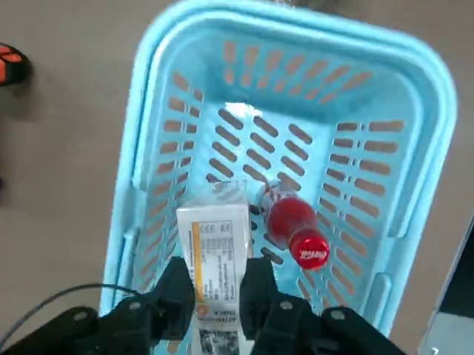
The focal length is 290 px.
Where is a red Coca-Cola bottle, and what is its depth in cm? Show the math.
Pixel: (289, 216)
Opposite edges: (277, 245), (311, 208)
Span in the image = √((311 − 277)² + (245 − 208)²) = 50 px
Physical span ≈ 4.8 cm
Distance from the camera = focal length × physical span ÷ span in the image = 290 × 4.8 ÷ 50 = 27.8 cm
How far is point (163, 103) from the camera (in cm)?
21.8
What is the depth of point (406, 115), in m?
0.231
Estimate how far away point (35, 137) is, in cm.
37.9
